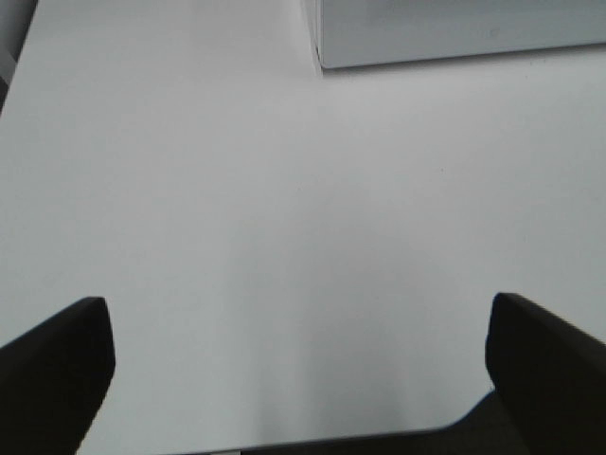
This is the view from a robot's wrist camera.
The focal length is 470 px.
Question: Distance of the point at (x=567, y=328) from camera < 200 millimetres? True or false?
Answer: true

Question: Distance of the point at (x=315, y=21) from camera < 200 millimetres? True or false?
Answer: false

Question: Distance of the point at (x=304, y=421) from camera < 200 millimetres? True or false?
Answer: false

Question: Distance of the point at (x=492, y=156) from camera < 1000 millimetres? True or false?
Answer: true

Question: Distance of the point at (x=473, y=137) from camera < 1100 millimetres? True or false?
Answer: true

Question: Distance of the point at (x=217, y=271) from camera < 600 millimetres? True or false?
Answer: true

